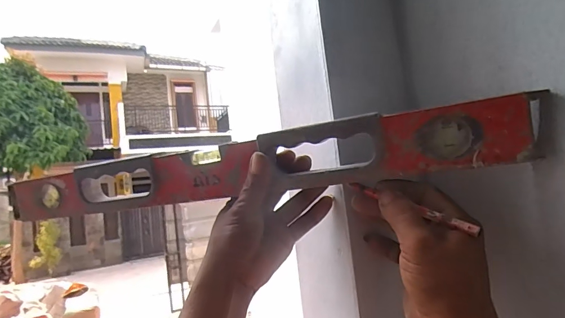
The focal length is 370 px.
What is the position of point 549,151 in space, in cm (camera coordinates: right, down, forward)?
(20.6, -0.5, 28.5)

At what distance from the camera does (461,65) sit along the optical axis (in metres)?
0.351

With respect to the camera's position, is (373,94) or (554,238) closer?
(554,238)

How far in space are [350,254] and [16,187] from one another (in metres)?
0.415

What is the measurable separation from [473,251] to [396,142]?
101mm

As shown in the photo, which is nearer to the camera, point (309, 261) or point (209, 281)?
point (209, 281)

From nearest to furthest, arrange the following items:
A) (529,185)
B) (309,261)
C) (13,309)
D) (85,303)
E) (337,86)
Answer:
(529,185)
(337,86)
(309,261)
(13,309)
(85,303)

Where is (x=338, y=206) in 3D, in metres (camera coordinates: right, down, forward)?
(0.055, 0.047, 0.364)

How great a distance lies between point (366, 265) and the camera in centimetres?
35.6

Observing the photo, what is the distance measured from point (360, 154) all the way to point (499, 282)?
0.166 metres

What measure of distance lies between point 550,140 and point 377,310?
0.210m

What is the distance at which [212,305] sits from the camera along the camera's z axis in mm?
318

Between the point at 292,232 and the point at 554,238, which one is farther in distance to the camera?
the point at 292,232

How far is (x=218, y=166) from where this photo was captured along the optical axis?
1.230ft

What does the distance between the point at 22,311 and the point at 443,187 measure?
65.61 inches

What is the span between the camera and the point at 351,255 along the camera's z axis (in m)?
0.351

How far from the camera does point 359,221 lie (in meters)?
0.355

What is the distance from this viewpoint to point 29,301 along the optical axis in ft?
4.837

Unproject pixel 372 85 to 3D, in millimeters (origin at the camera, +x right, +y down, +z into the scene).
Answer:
(96, -77, 394)

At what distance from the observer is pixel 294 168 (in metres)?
0.368

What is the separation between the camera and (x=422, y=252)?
261 millimetres

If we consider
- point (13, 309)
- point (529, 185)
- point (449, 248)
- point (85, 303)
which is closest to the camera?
point (449, 248)

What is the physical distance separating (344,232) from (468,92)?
0.175 meters
